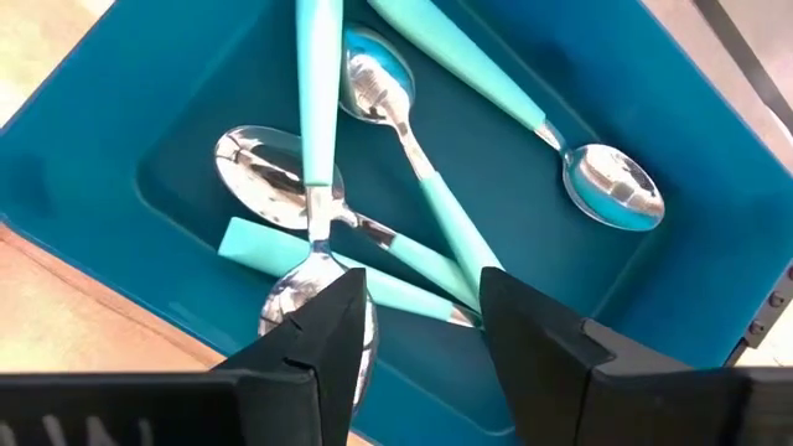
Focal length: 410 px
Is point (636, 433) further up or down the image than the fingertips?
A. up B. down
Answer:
B. down
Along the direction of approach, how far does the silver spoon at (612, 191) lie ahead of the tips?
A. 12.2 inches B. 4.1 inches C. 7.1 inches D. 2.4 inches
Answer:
B. 4.1 inches
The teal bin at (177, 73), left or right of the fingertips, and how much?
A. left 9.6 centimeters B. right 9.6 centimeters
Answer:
A. left 9.6 centimeters
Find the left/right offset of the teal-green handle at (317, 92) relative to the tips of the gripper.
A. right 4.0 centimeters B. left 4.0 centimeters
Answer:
B. left 4.0 centimeters
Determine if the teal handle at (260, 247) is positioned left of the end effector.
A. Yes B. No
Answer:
A. Yes
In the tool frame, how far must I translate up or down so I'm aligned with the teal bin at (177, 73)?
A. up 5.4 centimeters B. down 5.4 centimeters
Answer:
A. up 5.4 centimeters
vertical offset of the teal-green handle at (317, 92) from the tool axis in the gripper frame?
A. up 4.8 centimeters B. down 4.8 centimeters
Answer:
A. up 4.8 centimeters
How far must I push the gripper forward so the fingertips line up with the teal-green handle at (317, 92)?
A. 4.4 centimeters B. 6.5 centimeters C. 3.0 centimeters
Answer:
B. 6.5 centimeters
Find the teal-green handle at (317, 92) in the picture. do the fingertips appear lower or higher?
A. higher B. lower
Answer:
B. lower
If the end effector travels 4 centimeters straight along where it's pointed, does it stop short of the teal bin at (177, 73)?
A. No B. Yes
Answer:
B. Yes
